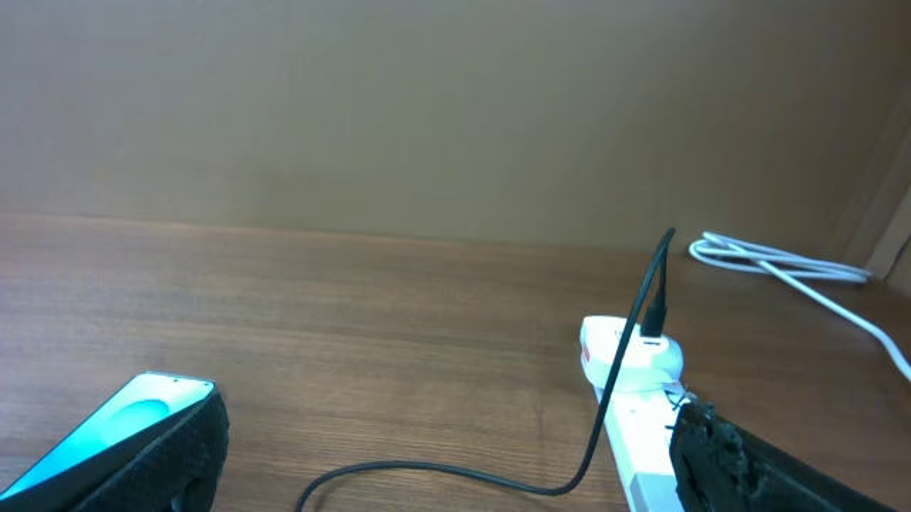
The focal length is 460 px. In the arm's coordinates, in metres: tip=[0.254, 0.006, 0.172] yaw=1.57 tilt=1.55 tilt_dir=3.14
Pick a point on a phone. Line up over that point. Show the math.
Phone: at (150, 404)
Spot straight below the gripper: below the picture
Gap right in the picture ≈ -0.208 m
Gap up in the picture ≈ 0.179 m
Picture right, in the arm's axes = (cos(yaw), sin(yaw)) = (cos(1.57), sin(1.57)) = (0.001, 1.000)
Picture up, in the arm's axes = (-sin(yaw), cos(yaw)) = (-1.000, 0.001)
Move = gap right * picture right + gap up * picture up = -0.208 * (0.001, 1.000) + 0.179 * (-1.000, 0.001) = (-0.179, -0.208) m
Target = tip + move = (0.254, 0.006) + (-0.179, -0.208) = (0.075, -0.202) m
Distance to move = sqrt((-0.179)^2 + (-0.208)^2) = 0.274 m
Lined up before the move (within 0.02 m)? 0.274 >= 0.02, so no
